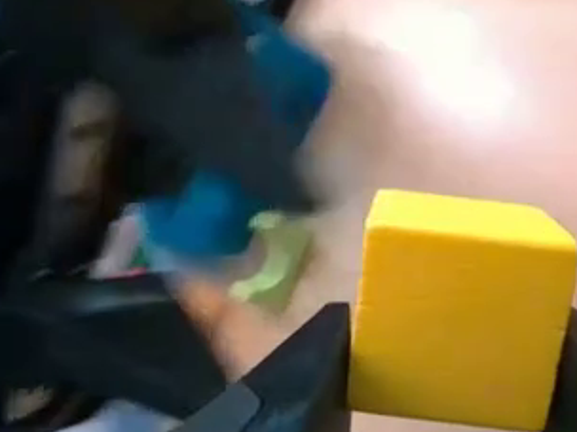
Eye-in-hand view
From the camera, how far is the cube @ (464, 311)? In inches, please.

3.3 inches

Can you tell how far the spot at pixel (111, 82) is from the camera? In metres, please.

0.141 metres

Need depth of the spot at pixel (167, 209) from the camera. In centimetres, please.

49.0 centimetres

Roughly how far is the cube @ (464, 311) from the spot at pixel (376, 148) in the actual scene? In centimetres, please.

32.2 centimetres

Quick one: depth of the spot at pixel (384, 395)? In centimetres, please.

8.9 centimetres

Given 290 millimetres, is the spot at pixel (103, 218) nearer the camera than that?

yes

